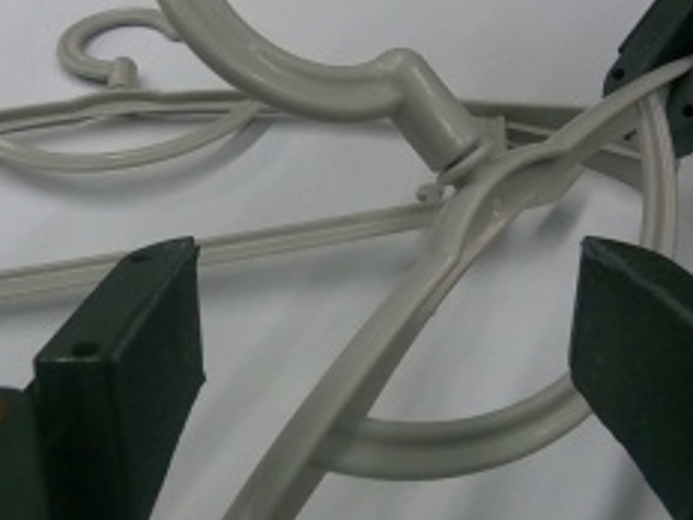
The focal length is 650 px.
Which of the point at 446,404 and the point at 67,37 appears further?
the point at 67,37

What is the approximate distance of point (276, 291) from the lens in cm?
22.8

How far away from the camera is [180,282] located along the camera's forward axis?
0.09 metres

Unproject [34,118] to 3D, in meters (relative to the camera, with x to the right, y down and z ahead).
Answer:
(-0.131, -0.060, 0.266)

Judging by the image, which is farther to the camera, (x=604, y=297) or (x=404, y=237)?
(x=404, y=237)

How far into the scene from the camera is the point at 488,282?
0.23 metres

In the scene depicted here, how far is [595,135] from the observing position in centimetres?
14.9

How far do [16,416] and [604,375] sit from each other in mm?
76

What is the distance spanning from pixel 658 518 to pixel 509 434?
84 millimetres

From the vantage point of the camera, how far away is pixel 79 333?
0.07 meters

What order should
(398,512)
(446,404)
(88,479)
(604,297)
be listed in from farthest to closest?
1. (446,404)
2. (398,512)
3. (604,297)
4. (88,479)

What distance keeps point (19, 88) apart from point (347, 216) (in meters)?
0.17

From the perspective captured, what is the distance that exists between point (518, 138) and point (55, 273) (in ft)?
0.63

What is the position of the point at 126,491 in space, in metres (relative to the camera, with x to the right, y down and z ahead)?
(-0.024, 0.025, 0.070)

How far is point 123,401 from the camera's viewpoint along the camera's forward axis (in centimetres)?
6.9

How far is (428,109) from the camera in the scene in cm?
12.6

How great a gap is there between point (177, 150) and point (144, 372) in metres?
0.20

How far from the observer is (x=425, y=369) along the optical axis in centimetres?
21.1

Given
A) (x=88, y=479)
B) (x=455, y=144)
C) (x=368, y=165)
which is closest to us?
(x=88, y=479)

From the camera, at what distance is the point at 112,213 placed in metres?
0.25

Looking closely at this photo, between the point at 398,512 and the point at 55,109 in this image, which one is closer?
the point at 398,512

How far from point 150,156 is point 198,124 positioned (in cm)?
3.4

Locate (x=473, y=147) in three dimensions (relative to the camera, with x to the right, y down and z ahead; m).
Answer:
(0.025, -0.022, 0.127)
